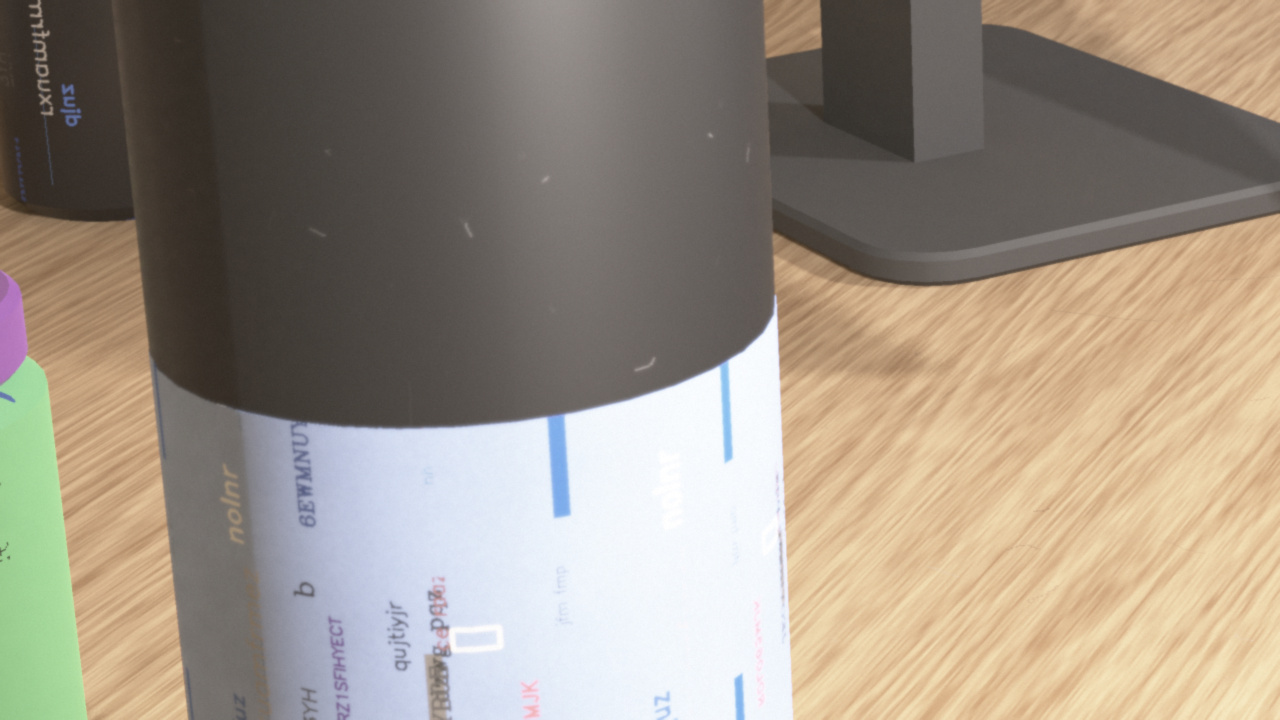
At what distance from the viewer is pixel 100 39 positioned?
102.4cm

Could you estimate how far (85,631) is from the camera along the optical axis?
0.759m

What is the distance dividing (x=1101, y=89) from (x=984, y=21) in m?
0.136

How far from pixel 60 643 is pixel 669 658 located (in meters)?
0.226

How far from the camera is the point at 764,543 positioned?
1.540 ft

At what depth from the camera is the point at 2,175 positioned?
1.065 meters

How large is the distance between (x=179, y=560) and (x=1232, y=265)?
1.776ft

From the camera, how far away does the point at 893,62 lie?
103.0 centimetres

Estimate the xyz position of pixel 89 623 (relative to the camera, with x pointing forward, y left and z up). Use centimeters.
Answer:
(76.3, 12.4, -5.9)

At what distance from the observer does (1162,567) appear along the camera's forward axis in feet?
2.499

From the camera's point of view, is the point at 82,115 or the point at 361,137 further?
the point at 82,115

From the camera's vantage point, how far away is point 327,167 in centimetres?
42.4

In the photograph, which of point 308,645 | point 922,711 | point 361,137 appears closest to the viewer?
point 361,137

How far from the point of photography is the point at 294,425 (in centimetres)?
43.9

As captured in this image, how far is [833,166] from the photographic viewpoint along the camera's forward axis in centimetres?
103.1

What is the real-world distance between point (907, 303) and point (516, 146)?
52.5 cm

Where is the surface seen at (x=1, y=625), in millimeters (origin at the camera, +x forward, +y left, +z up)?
(631, 119, -50)

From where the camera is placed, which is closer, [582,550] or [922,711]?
[582,550]

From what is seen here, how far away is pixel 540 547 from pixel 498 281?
37 millimetres

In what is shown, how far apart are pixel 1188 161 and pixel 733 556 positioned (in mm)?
584

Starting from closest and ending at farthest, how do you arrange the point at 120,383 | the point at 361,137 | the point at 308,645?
the point at 361,137 → the point at 308,645 → the point at 120,383

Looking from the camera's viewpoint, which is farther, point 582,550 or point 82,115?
point 82,115

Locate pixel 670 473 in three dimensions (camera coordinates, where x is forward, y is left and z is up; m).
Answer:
(0.447, -0.004, -0.015)
